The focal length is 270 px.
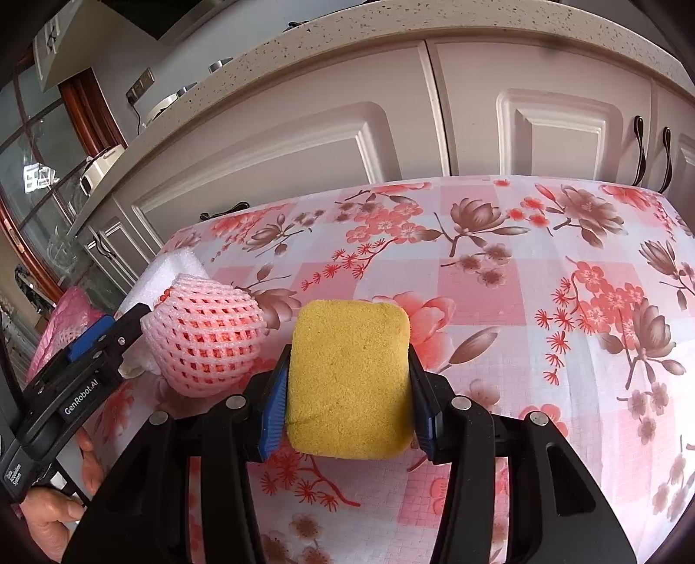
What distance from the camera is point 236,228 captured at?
0.33 metres

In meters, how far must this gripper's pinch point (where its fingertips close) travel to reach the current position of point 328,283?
0.09

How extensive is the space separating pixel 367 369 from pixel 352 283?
0.10m

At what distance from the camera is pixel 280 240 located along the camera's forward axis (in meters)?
0.27

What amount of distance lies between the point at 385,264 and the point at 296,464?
0.15m

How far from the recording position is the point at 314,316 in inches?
4.52

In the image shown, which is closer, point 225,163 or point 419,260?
point 419,260

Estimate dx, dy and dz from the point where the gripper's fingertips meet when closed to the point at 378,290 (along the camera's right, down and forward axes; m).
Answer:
(0.019, -0.034, 0.055)

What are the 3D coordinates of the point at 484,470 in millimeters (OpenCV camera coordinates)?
(33, 45, 48)

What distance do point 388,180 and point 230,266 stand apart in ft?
0.70

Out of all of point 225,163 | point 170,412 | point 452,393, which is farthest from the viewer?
point 225,163

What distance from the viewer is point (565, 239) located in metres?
0.16

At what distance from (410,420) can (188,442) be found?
0.261 ft

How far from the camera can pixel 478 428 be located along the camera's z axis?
0.209 ft

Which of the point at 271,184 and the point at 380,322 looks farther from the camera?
the point at 271,184

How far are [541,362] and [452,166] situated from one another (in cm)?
24.5

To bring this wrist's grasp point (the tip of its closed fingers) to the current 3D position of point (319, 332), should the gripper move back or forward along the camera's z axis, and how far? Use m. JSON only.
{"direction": "back", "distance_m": 0.019}

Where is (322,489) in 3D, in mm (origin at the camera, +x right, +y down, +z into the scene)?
(-13, 101, 105)

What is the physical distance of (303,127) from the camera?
28.0 cm

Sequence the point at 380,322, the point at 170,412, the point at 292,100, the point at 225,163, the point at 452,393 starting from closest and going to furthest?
the point at 452,393 < the point at 380,322 < the point at 170,412 < the point at 292,100 < the point at 225,163

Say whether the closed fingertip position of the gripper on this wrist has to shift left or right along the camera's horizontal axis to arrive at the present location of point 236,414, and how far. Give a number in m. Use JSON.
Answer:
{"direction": "left", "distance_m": 0.036}

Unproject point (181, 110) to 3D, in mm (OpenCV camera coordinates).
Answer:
(-225, -237, 248)

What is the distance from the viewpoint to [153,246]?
0.58 m

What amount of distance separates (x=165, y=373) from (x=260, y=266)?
0.14 m

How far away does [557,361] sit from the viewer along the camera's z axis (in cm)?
11.0

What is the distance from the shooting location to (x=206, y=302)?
0.14 meters

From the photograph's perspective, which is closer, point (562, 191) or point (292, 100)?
point (562, 191)
